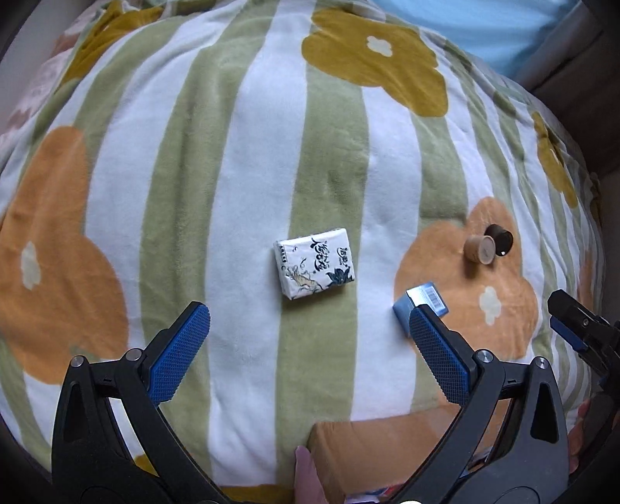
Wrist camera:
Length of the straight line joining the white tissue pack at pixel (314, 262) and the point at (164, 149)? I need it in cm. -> 17.3 cm
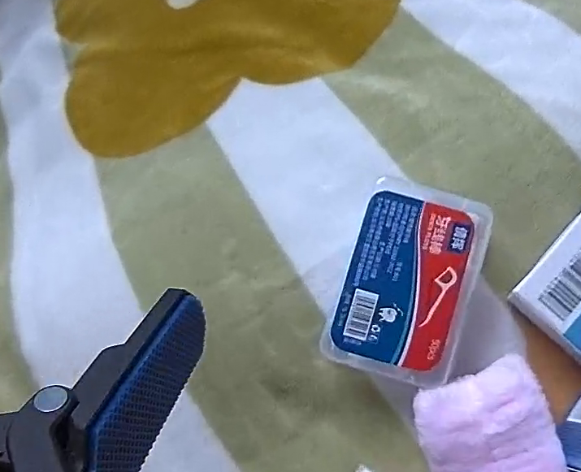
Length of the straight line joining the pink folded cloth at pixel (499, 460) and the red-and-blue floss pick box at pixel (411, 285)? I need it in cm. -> 8.2 cm
